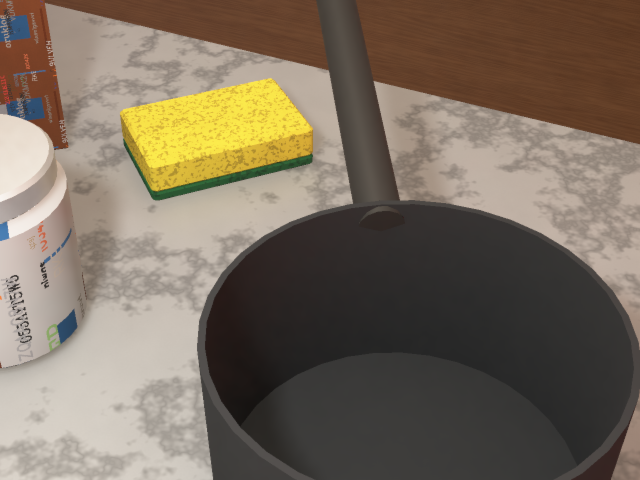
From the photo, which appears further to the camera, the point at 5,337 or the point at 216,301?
the point at 5,337

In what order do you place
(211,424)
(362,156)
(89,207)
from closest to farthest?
(211,424), (362,156), (89,207)

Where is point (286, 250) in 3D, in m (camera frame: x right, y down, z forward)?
(-0.015, 0.005, 0.464)

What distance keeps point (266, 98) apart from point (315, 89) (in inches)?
2.74

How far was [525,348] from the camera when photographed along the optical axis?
1.611ft

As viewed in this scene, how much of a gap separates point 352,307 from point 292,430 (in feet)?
0.213

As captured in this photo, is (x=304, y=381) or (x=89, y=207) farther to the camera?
(x=89, y=207)

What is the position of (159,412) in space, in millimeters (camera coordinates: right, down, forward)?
(-76, 82, 501)

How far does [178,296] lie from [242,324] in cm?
11.3

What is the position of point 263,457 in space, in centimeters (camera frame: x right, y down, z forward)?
(-1.9, 7.4, 36.0)

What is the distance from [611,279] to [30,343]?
309 millimetres

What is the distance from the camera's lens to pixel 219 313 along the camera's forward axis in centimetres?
43.2

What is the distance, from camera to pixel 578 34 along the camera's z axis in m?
2.456

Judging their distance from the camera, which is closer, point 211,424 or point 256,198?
point 211,424

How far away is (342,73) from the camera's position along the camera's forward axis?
20.98 inches

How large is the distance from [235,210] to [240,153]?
1.41 inches

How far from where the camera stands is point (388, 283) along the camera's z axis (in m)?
0.500

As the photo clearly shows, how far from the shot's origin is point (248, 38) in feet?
7.944

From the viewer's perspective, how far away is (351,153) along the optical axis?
500 millimetres

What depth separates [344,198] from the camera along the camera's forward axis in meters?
0.634

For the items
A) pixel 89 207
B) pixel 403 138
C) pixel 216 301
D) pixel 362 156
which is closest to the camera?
pixel 216 301

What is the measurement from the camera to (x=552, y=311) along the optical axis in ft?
1.533

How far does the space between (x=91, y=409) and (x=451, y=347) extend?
17.6 centimetres
